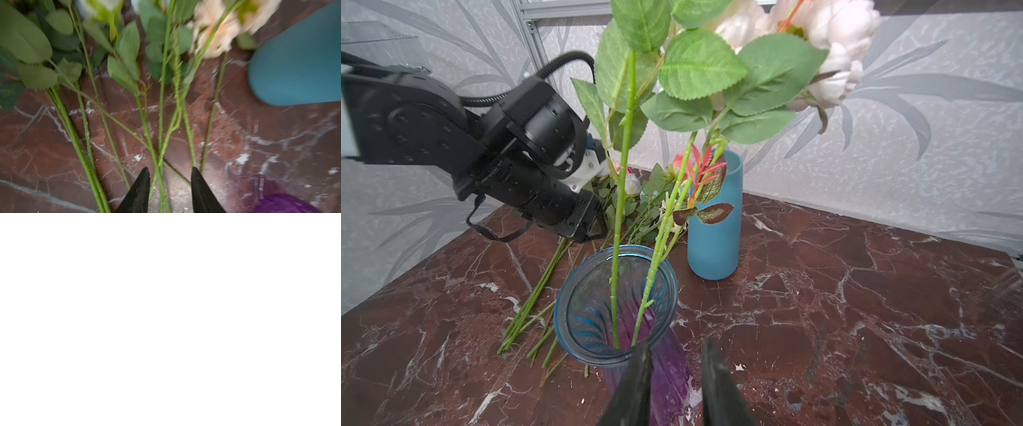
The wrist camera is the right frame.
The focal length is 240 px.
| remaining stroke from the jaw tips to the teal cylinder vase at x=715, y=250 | 27 centimetres |
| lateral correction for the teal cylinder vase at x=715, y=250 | right |
